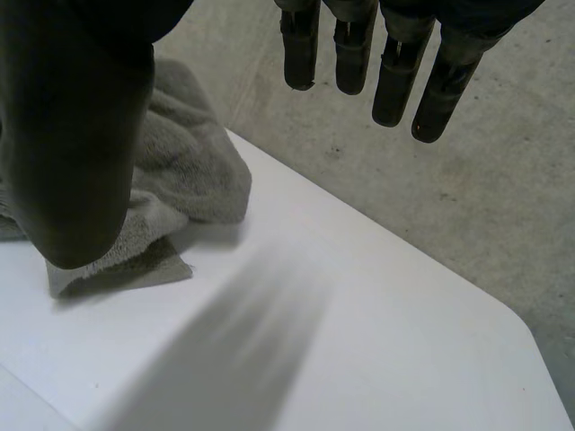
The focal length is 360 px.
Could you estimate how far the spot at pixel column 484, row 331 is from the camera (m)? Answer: Its depth is about 0.510 m.
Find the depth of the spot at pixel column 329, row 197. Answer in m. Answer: Close to 0.657 m.
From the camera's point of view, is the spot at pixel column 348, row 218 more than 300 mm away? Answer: yep
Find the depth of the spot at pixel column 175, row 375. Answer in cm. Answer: Approximately 24.8 cm.
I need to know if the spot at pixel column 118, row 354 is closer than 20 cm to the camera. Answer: nope
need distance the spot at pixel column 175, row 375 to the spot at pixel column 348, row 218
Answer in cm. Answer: Approximately 43.1 cm.
